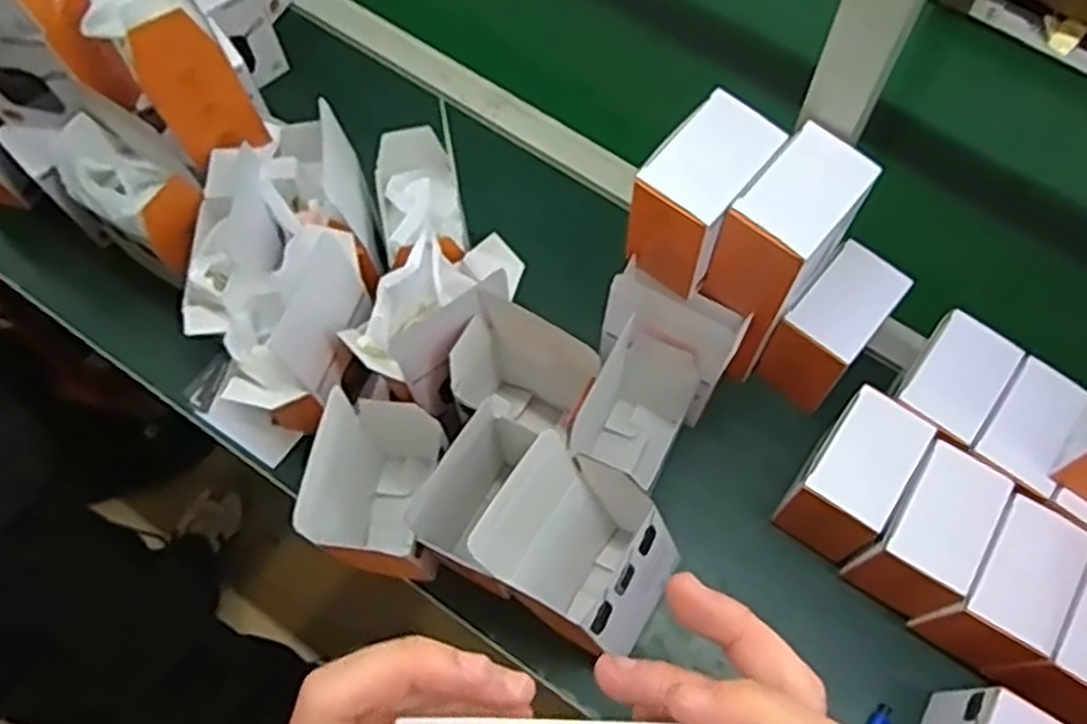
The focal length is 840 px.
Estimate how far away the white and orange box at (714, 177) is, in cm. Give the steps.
Edge pixels: (743, 102), (642, 270)
Actual span ≈ 14.4 cm
Span in pixels = √((743 − 642)² + (270 − 102)²) = 196 px
Depth = focal length × actual span / span in pixels = 840 × 14.4 / 196 = 61.7 cm
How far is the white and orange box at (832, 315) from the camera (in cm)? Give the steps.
Edge pixels: (882, 259), (778, 391)
Actual span ≈ 14.1 cm
Span in pixels = √((882 − 778)² + (391 − 259)²) = 168 px
Depth = focal length × actual span / span in pixels = 840 × 14.1 / 168 = 70.5 cm
